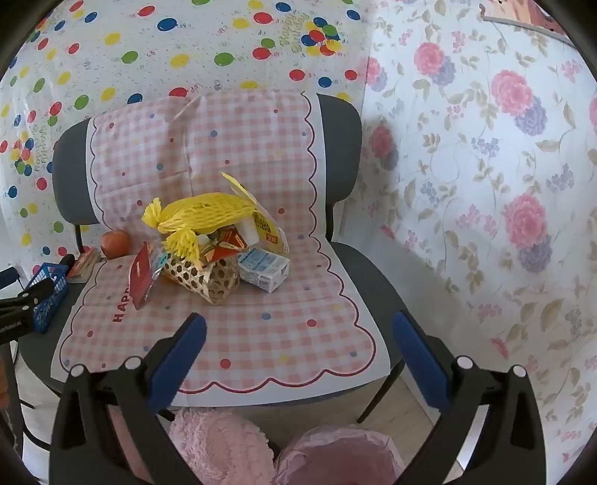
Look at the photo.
From the viewpoint of this photo, the spot at column 412, row 244 is 0.616m away.
From the viewpoint of this photo, the spot at column 227, row 381 is 0.261m away.
From the viewpoint of this photo, the tipped basket @ column 208, row 280 is 0.314m away.
